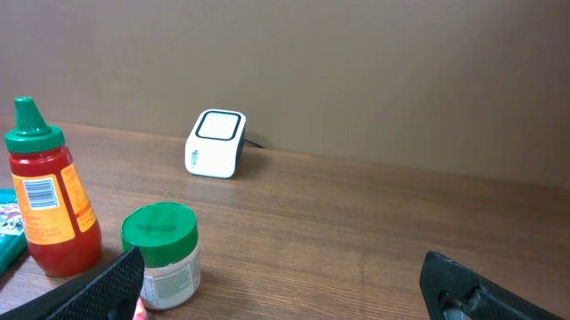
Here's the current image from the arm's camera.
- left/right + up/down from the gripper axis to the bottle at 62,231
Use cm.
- It's 21.0 centimetres left and 10.5 centimetres down.
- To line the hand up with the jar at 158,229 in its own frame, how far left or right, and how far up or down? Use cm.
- Go 11.0 centimetres left and 9.1 centimetres down.
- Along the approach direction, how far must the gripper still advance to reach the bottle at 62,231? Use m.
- About 0.146 metres.
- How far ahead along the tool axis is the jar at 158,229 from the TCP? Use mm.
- About 132 millimetres along the axis.
